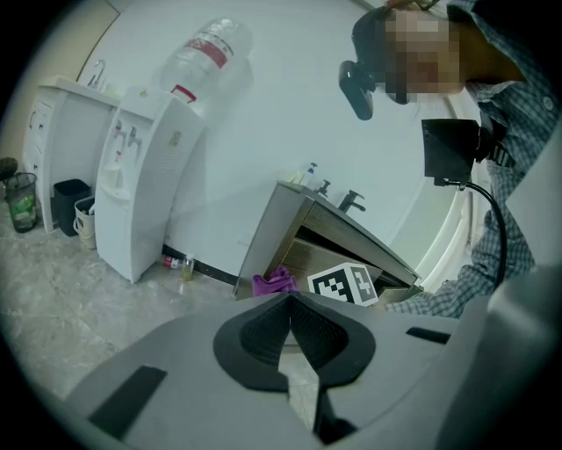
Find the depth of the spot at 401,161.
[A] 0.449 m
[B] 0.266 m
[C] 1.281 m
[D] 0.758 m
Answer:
D
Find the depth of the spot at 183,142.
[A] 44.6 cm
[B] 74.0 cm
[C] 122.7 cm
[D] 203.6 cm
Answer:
A
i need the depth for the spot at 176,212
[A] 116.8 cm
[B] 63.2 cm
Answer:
B
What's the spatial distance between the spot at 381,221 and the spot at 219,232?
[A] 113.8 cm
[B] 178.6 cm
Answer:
A
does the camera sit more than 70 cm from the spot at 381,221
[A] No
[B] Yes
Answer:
B
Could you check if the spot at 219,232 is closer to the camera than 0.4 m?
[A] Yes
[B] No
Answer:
B
